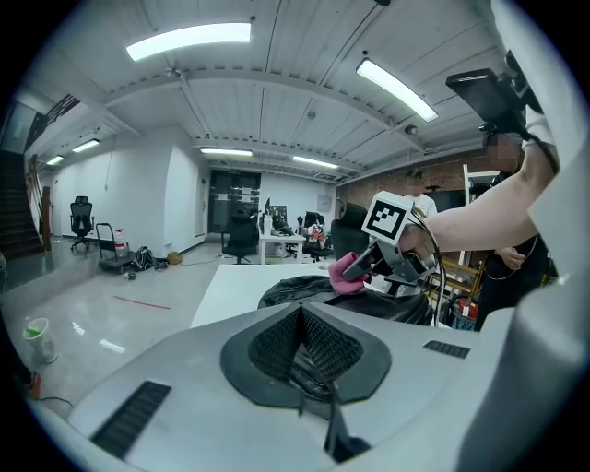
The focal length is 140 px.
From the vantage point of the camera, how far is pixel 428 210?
118.1 centimetres

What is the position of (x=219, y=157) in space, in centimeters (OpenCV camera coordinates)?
(-241.5, -242.1, 360.1)

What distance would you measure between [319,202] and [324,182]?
823 millimetres

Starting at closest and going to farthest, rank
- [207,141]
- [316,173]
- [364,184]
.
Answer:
[207,141] → [364,184] → [316,173]

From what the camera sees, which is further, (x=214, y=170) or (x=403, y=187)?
(x=214, y=170)

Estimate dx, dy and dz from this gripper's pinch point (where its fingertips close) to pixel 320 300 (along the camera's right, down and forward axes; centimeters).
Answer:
(4.8, 11.5, 23.7)

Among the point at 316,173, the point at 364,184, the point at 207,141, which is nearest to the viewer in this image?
the point at 207,141

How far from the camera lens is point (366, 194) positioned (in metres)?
3.99

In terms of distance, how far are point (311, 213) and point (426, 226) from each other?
2.63 m

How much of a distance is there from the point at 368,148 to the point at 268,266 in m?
3.67

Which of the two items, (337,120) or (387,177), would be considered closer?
(337,120)

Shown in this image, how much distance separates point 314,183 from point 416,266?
5126mm

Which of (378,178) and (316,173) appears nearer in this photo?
(378,178)

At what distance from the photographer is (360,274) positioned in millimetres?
264

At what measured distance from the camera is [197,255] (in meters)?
2.93

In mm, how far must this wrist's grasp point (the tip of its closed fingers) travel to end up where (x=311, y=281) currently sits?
331

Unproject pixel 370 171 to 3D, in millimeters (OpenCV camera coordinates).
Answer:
(2122, -1925, 3696)

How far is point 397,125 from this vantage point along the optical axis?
5.491 feet

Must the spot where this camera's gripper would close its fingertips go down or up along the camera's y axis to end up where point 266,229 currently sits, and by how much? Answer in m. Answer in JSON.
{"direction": "up", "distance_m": 0.146}

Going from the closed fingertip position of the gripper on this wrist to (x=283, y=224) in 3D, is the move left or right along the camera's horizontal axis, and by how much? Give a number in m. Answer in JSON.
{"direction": "left", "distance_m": 0.213}

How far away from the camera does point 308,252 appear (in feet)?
8.36

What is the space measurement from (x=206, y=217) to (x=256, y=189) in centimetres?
202.3

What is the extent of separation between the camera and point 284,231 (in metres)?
1.90

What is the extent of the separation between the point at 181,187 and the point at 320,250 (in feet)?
11.18

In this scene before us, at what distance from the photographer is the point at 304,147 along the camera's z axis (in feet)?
10.64

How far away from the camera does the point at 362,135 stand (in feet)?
7.85

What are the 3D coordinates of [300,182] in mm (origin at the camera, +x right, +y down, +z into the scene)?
(73, -1942, 4803)
